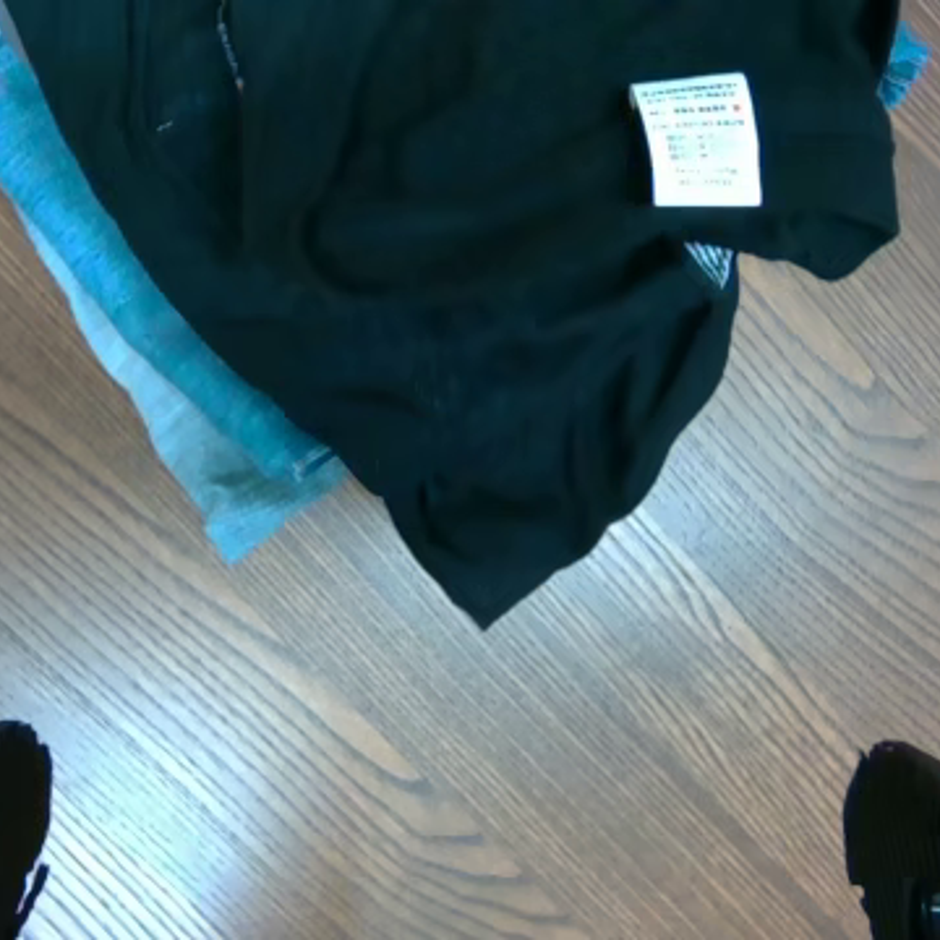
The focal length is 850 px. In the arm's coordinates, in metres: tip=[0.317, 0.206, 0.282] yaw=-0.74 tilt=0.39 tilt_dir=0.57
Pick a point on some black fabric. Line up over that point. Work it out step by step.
Black fabric: at (395, 231)
Going straight down, the gripper lands at: (394, 531)
Gap right in the image ≈ -0.002 m
Gap up in the image ≈ 0.082 m
Image right, in the arm's axes = (cos(yaw), sin(yaw)) = (cos(-0.74), sin(-0.74)) = (0.738, -0.674)
Image up, in the arm's axes = (-sin(yaw), cos(yaw)) = (0.674, 0.738)
Move = gap right × image right + gap up × image up = -0.002 × (0.738, -0.674) + 0.082 × (0.674, 0.738) = (0.054, 0.062) m
Target = tip + move = (0.317, 0.206) + (0.054, 0.062) = (0.371, 0.268) m
Distance to move = √(0.054² + 0.062²) = 0.082 m
Lined up before the move (within 0.02 m)? 0.082 ≥ 0.02, so no
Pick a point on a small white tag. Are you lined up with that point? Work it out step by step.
Small white tag: at (698, 108)
Going straight down, the gripper lands at: (394, 531)
Gap right in the image ≈ 0.064 m
Gap up in the image ≈ 0.107 m
Image right, in the arm's axes = (cos(yaw), sin(yaw)) = (cos(-0.74), sin(-0.74)) = (0.738, -0.674)
Image up, in the arm's axes = (-sin(yaw), cos(yaw)) = (0.674, 0.738)
Move = gap right × image right + gap up × image up = 0.064 × (0.738, -0.674) + 0.107 × (0.674, 0.738) = (0.119, 0.036) m
Target = tip + move = (0.317, 0.206) + (0.119, 0.036) = (0.436, 0.242) m
Distance to move = √(0.119² + 0.036²) = 0.124 m
Lined up (within 0.02 m)? 0.124 ≥ 0.02, so no
